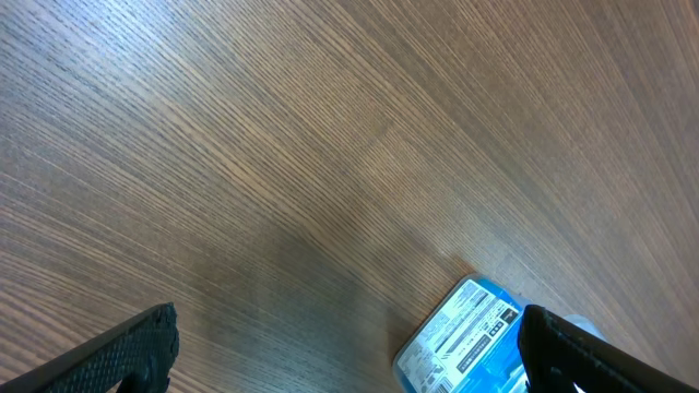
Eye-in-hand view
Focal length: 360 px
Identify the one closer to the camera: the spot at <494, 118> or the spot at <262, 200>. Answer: The spot at <262, 200>
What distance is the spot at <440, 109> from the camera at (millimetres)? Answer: Around 256 mm
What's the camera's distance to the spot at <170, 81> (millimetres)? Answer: Around 195 mm
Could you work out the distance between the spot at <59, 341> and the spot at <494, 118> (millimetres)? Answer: Around 323 mm
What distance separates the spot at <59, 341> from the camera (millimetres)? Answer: Around 204 mm
